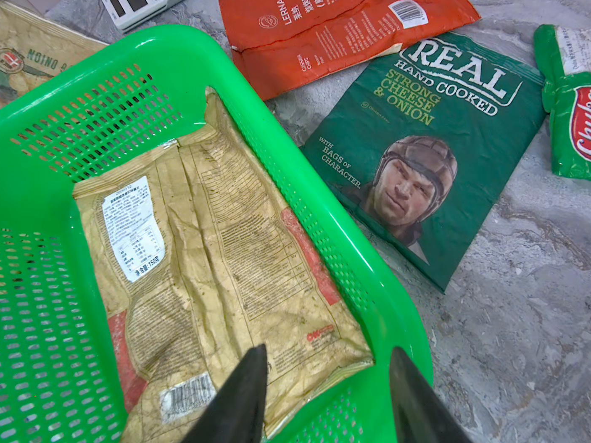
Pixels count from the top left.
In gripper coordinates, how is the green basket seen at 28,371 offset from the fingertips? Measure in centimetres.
left 22.7 centimetres, down 11.5 centimetres, forward 7.2 centimetres

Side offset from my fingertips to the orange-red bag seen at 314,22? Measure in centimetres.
left 2.1 centimetres

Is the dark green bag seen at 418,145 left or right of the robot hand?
right

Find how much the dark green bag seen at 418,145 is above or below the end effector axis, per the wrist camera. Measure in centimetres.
up 0.4 centimetres

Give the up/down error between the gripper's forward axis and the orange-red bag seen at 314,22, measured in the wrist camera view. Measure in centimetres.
up 11.7 centimetres

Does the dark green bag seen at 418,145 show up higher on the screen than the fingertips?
yes

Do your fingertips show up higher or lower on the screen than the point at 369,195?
lower

